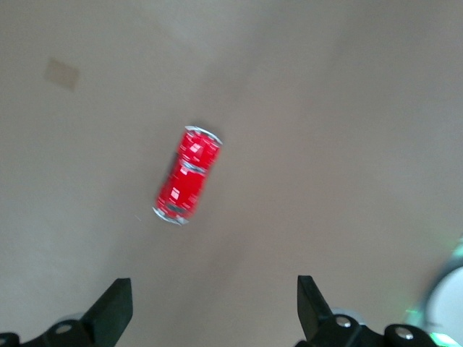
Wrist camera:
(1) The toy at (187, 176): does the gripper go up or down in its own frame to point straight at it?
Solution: In the end effector's frame, pointing straight at the toy at (187, 176) requires the gripper to move up.
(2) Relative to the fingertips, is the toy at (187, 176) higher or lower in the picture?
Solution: In the picture, the toy at (187, 176) appears higher than the fingertips.
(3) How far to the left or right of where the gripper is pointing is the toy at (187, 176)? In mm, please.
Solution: The lateral offset of the toy at (187, 176) from the gripper fingertips is 44 mm to the left.
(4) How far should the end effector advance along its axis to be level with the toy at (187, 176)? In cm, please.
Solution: The toy at (187, 176) lies ahead of the gripper tips, along the gripper axis, by 16.3 cm.
